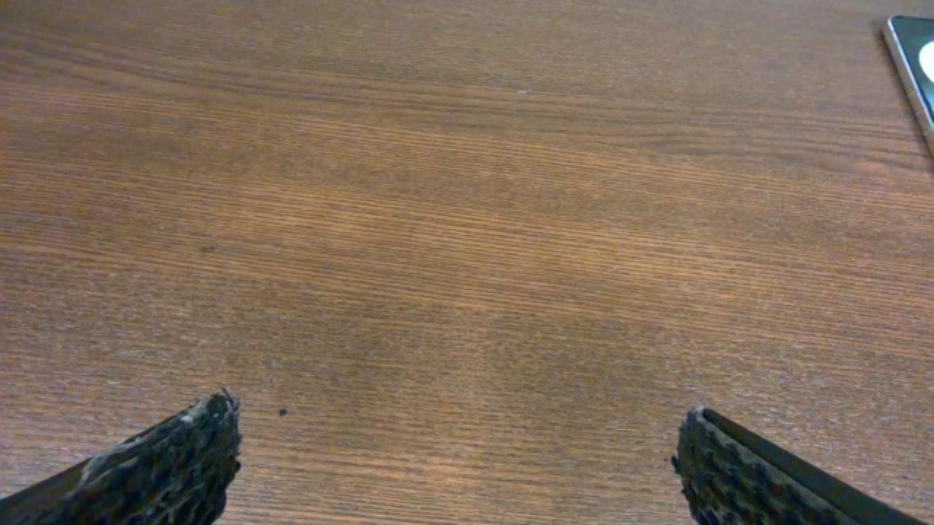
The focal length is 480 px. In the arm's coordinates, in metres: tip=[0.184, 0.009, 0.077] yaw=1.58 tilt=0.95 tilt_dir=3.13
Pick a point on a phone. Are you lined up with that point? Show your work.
Phone: at (909, 31)
Spot straight below the gripper: (455, 469)
Gap right in the image ≈ 0.282 m
Gap up in the image ≈ 0.257 m
Image right, in the arm's axes = (cos(yaw), sin(yaw)) = (cos(1.58), sin(1.58)) = (-0.009, 1.000)
Image up, in the arm's axes = (-sin(yaw), cos(yaw)) = (-1.000, -0.009)
Move = gap right × image right + gap up × image up = 0.282 × (-0.009, 1.000) + 0.257 × (-1.000, -0.009) = (-0.260, 0.280) m
Target = tip + move = (0.184, 0.009) + (-0.260, 0.280) = (-0.076, 0.289) m
Length of the move = √((-0.260)² + 0.280²) = 0.382 m
Lined up (within 0.02 m)? 0.382 ≥ 0.02, so no
